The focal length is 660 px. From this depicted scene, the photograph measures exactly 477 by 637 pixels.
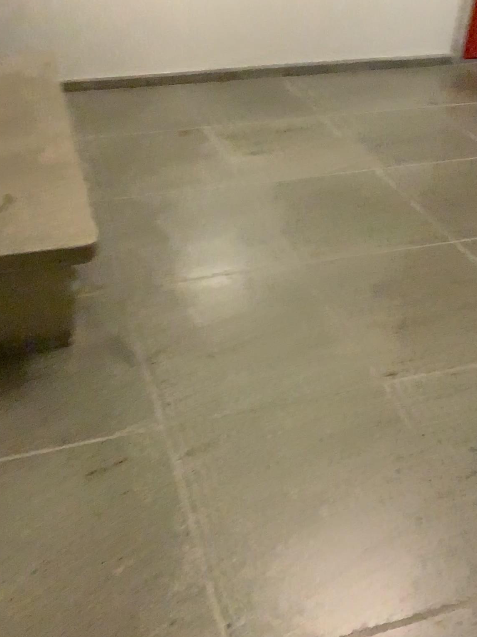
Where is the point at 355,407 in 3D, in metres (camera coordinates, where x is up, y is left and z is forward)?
(-0.26, -0.34, 1.96)

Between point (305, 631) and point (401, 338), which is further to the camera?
point (401, 338)

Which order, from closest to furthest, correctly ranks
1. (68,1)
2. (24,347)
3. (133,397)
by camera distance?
1. (133,397)
2. (24,347)
3. (68,1)

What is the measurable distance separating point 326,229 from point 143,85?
188 centimetres

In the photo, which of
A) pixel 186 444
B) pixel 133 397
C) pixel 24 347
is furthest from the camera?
pixel 24 347

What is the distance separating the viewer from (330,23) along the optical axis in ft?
13.7

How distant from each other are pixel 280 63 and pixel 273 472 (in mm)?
3212

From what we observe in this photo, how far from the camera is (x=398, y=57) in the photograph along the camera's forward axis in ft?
14.6

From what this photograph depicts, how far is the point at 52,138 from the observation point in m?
2.28

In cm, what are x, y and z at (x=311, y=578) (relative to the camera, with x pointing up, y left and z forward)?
(-59, -16, 151)

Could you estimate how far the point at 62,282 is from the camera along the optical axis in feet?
6.45

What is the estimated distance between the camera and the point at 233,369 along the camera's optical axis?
6.77 feet

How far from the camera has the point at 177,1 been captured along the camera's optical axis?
383cm

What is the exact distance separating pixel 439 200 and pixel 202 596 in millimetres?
2151

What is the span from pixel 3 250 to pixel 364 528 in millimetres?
1156

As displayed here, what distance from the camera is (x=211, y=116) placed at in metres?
3.69

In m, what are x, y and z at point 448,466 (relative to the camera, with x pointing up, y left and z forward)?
(-0.39, -0.56, 1.79)

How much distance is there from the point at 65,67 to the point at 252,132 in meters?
1.21

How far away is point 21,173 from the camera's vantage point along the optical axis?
2074 millimetres

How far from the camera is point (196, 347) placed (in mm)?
2139

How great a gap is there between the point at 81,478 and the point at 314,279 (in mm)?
1163

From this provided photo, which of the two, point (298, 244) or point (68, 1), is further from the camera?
point (68, 1)
